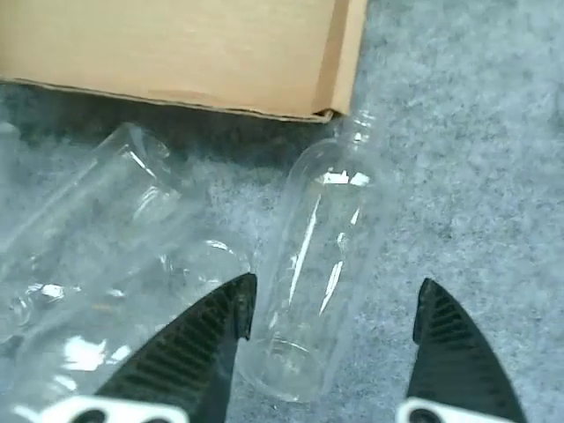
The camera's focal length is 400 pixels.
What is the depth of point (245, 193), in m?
0.171
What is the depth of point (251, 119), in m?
0.165
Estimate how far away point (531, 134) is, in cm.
16.1
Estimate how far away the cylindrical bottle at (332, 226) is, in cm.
18.4
